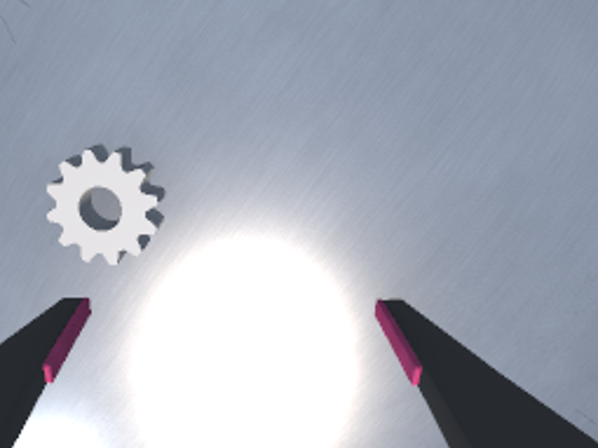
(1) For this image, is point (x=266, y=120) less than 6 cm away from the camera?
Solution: no
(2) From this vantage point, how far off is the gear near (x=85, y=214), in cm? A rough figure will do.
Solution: Roughly 12 cm from the viewpoint.
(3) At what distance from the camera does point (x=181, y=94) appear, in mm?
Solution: I'd estimate 122 mm.
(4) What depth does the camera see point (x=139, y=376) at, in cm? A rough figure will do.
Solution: Close to 15 cm.
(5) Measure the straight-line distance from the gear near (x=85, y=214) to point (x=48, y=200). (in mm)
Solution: The distance is about 16 mm.
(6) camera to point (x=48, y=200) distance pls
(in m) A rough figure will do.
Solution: I'd say 0.13 m.
